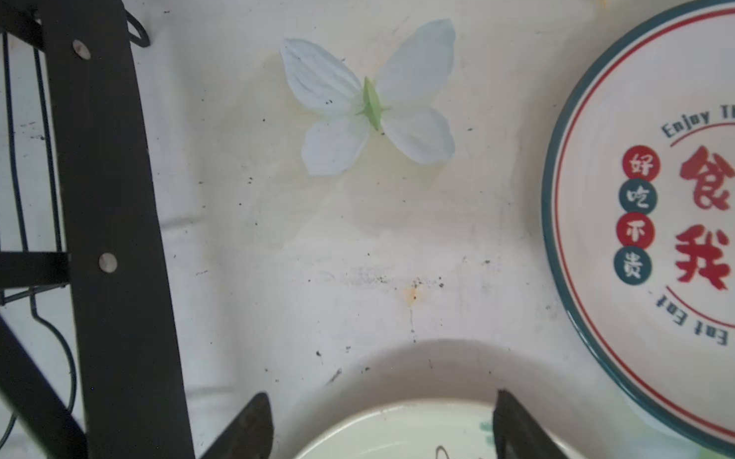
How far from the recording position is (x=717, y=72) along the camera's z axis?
16.1 cm

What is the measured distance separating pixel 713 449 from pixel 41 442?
10.00 inches

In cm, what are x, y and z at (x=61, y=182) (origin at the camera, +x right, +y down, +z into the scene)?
(-11.9, -1.7, 13.5)

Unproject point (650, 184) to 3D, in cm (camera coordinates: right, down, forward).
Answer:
(14.6, -2.2, 16.4)

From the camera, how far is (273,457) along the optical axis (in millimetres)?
184

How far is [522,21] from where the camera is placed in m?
0.19

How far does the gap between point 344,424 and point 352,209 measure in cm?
10.0

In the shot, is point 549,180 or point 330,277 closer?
point 549,180

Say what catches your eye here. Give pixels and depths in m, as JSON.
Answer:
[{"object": "teal-rimmed plate", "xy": [719, 224], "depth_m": 0.159}, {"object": "white fabric flower", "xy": [368, 101], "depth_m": 0.195}]

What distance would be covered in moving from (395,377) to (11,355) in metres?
0.15

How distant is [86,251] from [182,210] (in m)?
0.07

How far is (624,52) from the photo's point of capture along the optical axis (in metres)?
0.16

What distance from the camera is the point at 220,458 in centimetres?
7.2

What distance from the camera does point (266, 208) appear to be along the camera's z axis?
197mm

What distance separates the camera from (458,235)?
0.18m

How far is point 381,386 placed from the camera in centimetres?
17.9

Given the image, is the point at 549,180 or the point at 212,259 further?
the point at 212,259

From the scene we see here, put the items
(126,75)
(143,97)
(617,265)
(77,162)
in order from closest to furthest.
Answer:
(77,162) → (617,265) → (126,75) → (143,97)
